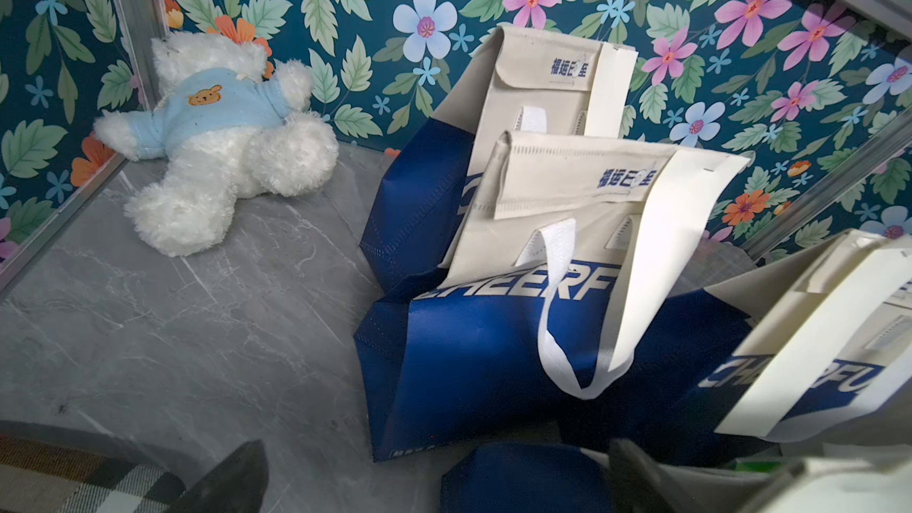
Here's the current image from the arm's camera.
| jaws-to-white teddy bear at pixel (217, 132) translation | Left: 232 mm; up: 33 mm; forward: 319 mm. |
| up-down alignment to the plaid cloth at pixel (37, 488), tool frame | Down: 106 mm. |
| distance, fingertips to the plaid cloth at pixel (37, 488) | 256 mm. |
